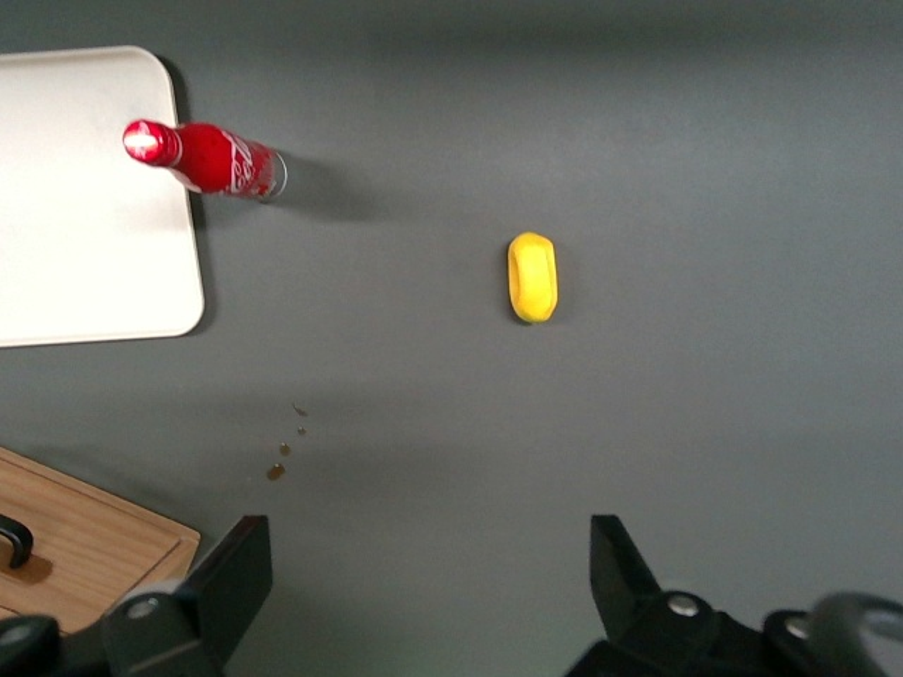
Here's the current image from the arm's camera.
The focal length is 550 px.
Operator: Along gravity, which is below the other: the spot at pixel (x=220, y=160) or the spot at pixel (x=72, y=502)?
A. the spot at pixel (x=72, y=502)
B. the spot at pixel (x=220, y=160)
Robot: A
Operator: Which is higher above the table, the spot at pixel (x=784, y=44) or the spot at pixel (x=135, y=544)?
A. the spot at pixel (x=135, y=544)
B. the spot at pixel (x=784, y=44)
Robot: A
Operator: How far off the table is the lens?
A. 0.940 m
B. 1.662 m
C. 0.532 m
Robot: C
